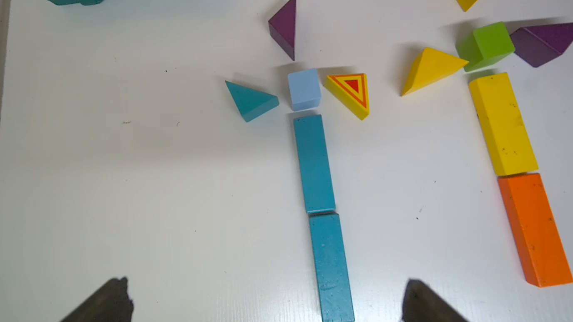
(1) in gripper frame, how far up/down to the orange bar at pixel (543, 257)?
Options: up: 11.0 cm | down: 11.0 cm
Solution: down: 11.0 cm
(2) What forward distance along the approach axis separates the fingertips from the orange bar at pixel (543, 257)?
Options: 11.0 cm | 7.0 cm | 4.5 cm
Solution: 11.0 cm
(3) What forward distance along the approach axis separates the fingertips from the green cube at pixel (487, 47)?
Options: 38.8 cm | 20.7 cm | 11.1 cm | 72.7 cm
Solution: 20.7 cm
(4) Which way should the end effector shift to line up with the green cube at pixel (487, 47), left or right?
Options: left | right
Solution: right
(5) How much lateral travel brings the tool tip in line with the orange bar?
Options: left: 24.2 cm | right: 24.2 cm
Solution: right: 24.2 cm
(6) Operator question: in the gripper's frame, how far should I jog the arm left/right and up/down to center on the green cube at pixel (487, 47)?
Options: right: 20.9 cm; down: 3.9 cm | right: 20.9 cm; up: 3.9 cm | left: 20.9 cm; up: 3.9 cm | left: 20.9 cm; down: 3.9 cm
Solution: right: 20.9 cm; up: 3.9 cm
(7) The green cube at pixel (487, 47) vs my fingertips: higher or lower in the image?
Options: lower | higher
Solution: higher
